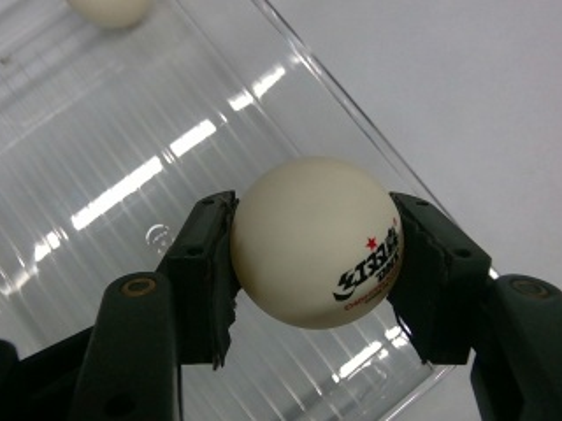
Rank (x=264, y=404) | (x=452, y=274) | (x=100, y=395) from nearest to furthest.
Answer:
1. (x=100, y=395)
2. (x=452, y=274)
3. (x=264, y=404)

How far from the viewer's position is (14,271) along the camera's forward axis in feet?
0.585

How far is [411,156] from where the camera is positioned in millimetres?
185

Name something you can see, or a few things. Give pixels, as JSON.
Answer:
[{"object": "clear plastic tray", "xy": [79, 176]}]

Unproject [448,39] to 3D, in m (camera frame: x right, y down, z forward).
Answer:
(0.084, -0.086, 0.191)

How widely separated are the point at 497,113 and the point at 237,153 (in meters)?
0.129

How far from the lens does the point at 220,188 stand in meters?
0.183

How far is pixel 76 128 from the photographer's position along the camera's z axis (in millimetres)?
185

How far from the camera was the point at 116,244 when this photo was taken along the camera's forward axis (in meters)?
0.180

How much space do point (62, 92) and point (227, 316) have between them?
16.1 cm

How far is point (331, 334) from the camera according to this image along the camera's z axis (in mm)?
177

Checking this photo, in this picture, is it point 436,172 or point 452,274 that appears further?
point 436,172

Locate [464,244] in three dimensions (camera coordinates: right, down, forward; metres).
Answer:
(0.037, 0.007, 0.078)

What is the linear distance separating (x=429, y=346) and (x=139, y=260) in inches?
5.53

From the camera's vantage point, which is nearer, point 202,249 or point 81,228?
point 202,249

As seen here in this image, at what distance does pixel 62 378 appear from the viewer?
0.063 m

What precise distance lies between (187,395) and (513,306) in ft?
0.503

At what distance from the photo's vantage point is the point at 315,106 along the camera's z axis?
0.187 meters
